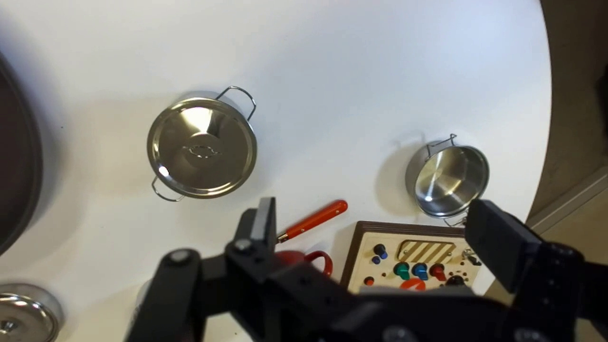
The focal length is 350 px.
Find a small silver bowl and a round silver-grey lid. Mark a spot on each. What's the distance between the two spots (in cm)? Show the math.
Small silver bowl: at (449, 180), depth ~ 43.9 cm
Round silver-grey lid: at (202, 147), depth ~ 33.6 cm
Gap across the image ~ 28.3 cm
Depth gap = 43.9 - 33.6 = 10.3 cm
Distance = sqrt(gap across the image**2 + depth gap**2) = sqrt(28.3**2 + 10.3**2) = 30.1 cm
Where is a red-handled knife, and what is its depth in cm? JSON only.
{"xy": [316, 219], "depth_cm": 43.2}
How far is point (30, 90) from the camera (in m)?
0.341
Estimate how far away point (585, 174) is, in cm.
143.0
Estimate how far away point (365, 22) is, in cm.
36.9
